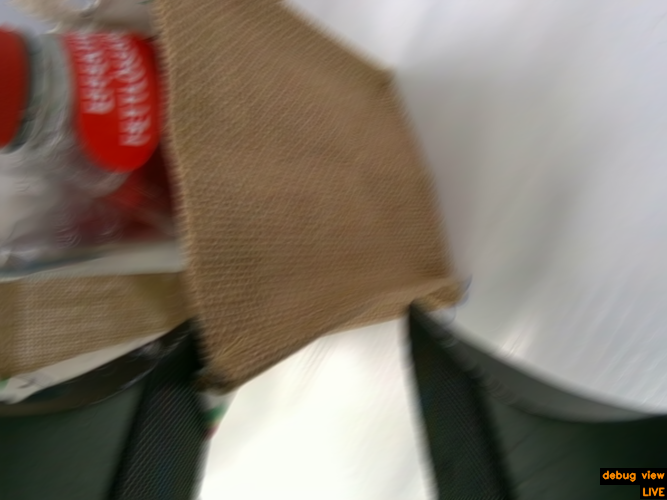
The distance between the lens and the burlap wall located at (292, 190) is 14.0 centimeters.
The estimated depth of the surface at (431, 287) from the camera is 18.7 centimeters.
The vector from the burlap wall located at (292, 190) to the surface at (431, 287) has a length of 8.0 centimeters.
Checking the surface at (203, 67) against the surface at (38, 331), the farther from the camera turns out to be the surface at (38, 331).
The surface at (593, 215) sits 19.1 centimeters from the camera.
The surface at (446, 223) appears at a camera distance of 22.8 centimeters.
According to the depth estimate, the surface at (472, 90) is 22.3 centimeters from the camera.
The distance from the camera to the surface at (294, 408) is 27.8 centimeters.
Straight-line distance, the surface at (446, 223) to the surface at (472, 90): 6.9 centimeters.
